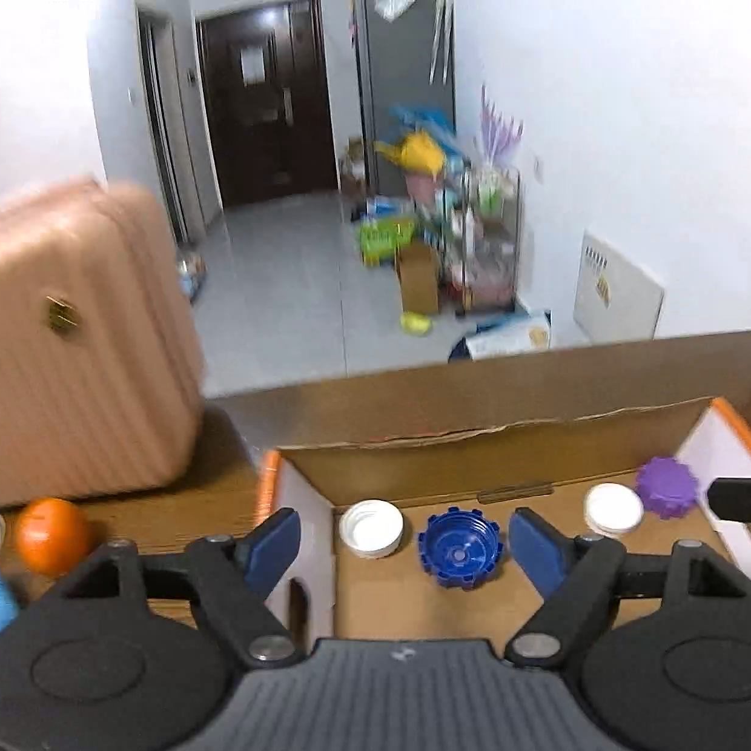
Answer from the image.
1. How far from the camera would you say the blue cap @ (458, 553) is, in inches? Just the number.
10.8
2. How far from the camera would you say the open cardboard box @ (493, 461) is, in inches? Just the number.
12.2
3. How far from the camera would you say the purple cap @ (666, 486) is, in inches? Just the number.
11.7
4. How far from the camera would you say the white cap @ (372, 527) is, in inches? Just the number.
11.6
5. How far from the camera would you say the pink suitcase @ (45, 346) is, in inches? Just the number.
9.2
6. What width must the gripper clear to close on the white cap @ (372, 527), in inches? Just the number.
1.7
